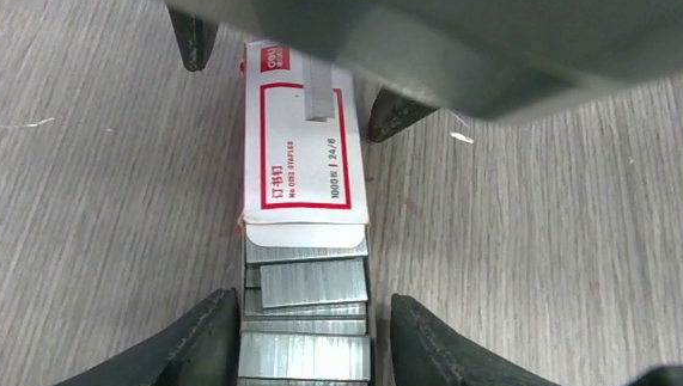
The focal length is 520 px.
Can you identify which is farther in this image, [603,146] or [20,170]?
[603,146]

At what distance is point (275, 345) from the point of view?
5.25 inches

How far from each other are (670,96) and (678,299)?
0.09 meters

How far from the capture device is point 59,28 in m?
0.18

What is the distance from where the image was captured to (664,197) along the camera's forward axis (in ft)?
0.63

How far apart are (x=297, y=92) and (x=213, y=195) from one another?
0.04m

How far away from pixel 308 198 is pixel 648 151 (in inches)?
5.42

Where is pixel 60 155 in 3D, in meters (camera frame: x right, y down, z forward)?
(-0.091, -0.012, 0.164)

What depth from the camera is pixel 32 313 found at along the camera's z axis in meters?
0.14

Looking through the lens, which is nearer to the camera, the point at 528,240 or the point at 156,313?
the point at 156,313

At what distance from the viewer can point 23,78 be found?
0.17m

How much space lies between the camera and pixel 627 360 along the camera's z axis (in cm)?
16.1

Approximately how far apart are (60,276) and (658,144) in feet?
0.70

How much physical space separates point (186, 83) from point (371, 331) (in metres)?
0.11

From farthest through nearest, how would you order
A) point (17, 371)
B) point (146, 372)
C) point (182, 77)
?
point (182, 77), point (17, 371), point (146, 372)

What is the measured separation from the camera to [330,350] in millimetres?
134

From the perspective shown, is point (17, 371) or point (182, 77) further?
point (182, 77)

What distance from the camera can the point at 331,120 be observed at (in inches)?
6.19

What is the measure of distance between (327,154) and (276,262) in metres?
0.04

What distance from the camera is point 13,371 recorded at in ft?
0.44

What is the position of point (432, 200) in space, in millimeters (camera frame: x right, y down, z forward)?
(30, 3, 177)

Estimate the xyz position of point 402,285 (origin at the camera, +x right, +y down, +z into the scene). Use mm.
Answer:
(19, 29, 162)

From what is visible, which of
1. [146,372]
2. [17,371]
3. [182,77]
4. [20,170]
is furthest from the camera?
[182,77]
